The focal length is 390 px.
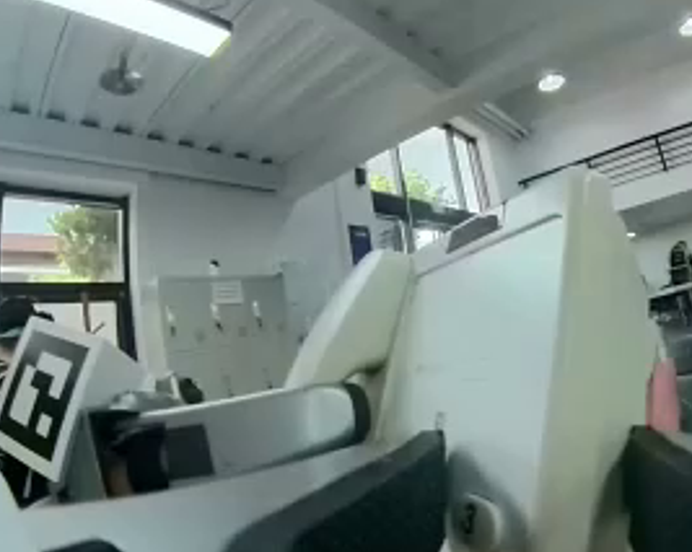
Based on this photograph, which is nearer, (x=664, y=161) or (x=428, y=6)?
(x=428, y=6)

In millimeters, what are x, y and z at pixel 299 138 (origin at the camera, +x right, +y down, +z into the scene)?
(-413, -1080, 3199)

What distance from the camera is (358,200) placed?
4.427m

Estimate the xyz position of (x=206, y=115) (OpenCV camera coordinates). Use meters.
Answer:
(-1.008, -1.051, 2.720)

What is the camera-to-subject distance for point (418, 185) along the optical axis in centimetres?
580.6

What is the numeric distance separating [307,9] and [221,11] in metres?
0.476

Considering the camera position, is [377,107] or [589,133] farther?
[589,133]

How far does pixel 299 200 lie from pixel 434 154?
3339 mm

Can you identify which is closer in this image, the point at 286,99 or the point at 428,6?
the point at 428,6

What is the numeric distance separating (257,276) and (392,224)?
2644 mm

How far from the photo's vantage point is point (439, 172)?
6.296m

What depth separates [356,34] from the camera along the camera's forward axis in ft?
5.915

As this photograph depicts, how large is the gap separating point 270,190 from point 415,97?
66.58 inches

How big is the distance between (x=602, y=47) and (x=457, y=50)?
2.946ft

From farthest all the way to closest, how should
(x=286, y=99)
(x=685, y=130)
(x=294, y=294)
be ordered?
(x=685, y=130), (x=294, y=294), (x=286, y=99)

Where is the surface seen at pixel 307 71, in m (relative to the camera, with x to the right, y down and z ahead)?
(-0.306, -1.228, 2.344)

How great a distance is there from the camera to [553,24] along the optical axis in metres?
1.728

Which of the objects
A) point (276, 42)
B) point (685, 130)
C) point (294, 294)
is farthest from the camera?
point (685, 130)

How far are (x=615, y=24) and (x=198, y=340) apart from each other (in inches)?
119.73

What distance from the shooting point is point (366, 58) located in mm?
2242

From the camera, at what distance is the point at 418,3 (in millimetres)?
1772

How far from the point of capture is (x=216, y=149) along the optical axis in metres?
3.218

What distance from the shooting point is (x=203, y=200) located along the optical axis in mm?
3270
